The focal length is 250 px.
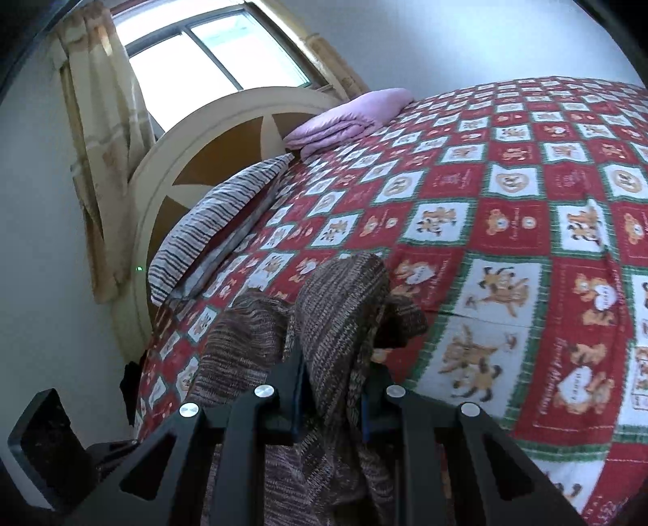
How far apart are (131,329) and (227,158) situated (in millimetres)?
872

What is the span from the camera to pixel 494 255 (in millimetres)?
205

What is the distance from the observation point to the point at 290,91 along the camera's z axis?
1110 millimetres

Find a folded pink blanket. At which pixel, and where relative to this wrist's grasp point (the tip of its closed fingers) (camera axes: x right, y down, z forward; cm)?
[348,117], offset (8.5, -65.7, 68.7)

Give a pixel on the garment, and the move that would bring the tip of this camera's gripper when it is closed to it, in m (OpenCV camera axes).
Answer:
(344,308), offset (0.006, -0.025, -0.035)

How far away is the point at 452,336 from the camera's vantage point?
181mm

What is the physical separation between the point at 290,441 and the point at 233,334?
0.115m

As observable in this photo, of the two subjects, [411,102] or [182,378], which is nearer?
[182,378]

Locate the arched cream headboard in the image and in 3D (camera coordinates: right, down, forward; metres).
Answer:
(211,154), at (-0.519, -0.557, 0.932)

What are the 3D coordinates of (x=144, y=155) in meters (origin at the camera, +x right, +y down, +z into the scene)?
(-0.783, -0.528, 0.758)

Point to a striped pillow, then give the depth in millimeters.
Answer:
(219,219), 654 millimeters

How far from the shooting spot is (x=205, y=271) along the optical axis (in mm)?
620

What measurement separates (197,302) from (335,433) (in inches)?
22.97

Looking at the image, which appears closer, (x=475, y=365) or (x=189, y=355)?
(x=475, y=365)

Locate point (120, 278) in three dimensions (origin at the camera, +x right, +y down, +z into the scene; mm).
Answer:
(-800, 0, 719)

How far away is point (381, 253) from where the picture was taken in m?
0.306

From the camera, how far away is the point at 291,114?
1.144 m

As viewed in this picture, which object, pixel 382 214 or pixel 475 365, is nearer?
pixel 475 365

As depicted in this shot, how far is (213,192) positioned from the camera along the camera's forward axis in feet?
2.334

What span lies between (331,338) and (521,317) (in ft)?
0.540

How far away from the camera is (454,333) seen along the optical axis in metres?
0.182
